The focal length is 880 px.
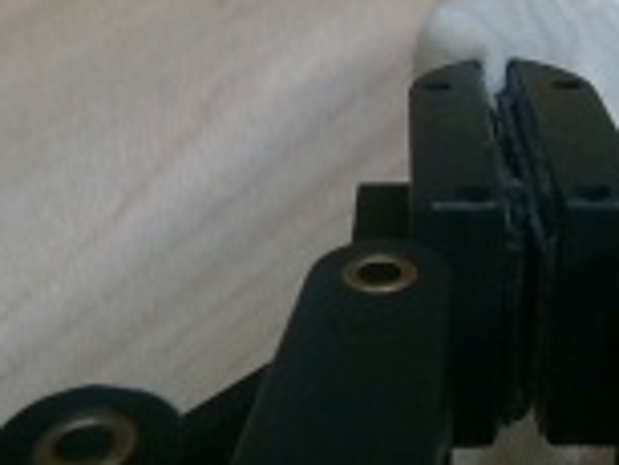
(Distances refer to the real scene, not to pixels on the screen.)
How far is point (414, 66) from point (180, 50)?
0.04m

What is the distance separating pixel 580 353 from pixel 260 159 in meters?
0.07

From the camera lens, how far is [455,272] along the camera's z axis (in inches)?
3.30

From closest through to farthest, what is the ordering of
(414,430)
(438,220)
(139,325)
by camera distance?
(414,430) → (438,220) → (139,325)

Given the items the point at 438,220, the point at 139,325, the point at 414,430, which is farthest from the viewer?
the point at 139,325

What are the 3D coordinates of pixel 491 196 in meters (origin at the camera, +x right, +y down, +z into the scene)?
(0.018, -0.004, 0.084)

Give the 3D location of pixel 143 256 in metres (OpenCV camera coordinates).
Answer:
(-0.024, 0.003, 0.134)

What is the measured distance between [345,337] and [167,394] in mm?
64

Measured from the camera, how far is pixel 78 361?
12.9 cm

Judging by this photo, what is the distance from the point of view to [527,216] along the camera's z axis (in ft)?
0.29

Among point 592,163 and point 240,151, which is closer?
point 592,163

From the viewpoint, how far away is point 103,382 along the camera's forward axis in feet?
0.42

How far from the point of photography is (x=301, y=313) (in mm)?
73

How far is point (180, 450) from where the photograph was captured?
63 millimetres

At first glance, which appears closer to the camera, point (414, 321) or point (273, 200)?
point (414, 321)

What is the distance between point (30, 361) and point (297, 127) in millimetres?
51

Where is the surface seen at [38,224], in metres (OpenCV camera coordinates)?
(-0.039, -0.002, 0.135)

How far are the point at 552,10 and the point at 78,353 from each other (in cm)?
9.3

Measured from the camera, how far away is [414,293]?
74 mm

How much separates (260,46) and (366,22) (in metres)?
0.02

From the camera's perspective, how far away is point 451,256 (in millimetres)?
84

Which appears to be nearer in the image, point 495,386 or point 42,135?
point 495,386

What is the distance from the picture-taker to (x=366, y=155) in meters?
0.14
